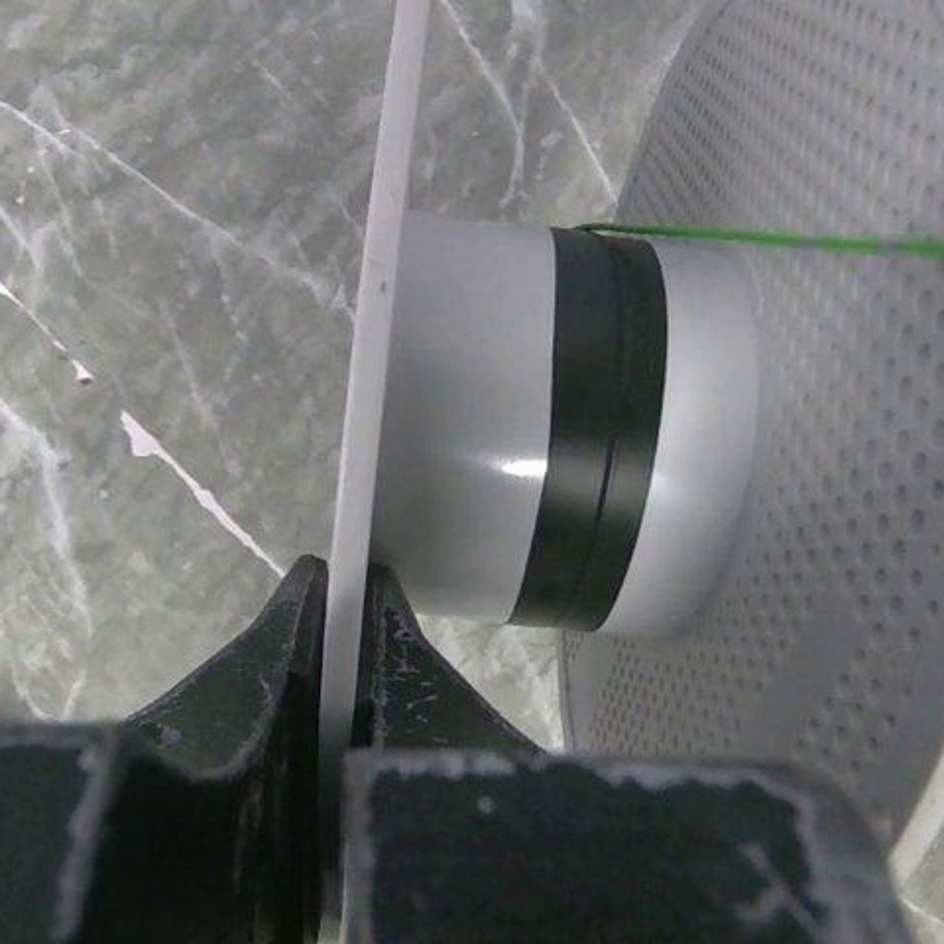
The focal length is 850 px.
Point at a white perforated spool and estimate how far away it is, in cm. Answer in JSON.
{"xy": [777, 679], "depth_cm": 12.7}
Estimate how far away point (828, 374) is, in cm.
12.4
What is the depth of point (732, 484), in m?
0.144
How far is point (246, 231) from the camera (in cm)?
34.4
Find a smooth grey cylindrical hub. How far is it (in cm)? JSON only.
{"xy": [569, 412], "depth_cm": 14.5}
